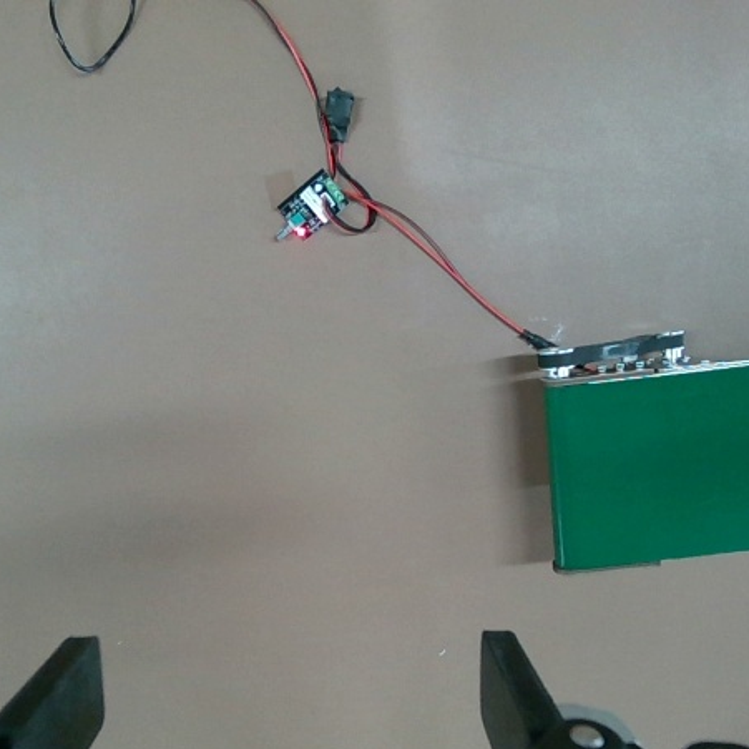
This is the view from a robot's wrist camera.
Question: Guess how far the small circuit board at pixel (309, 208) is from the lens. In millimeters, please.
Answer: 521 millimeters, roughly.

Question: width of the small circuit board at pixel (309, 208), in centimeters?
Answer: I'd estimate 3.3 centimeters.

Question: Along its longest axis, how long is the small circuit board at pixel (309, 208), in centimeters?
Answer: 6.3 centimeters.

